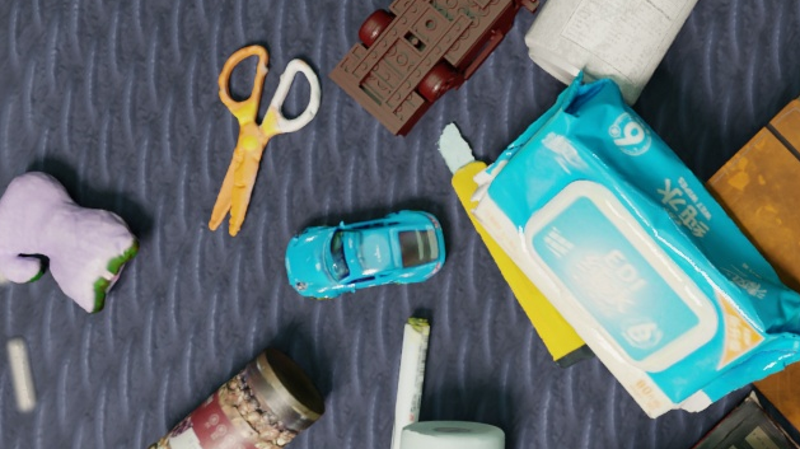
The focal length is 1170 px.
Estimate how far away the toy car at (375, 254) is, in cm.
74.2
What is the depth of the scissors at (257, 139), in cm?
76.0
